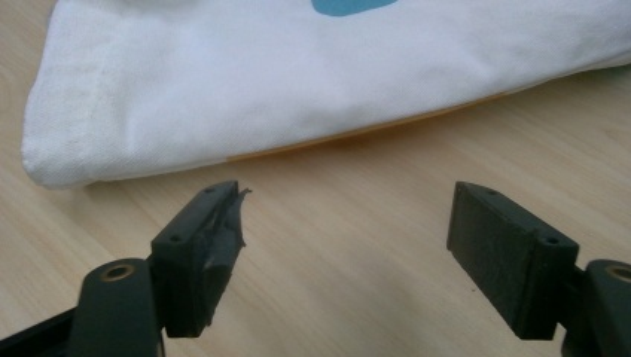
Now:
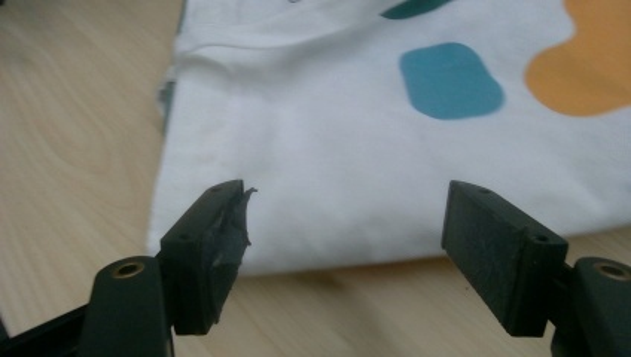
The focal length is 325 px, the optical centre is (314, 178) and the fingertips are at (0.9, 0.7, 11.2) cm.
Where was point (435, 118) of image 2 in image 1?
[335, 16]
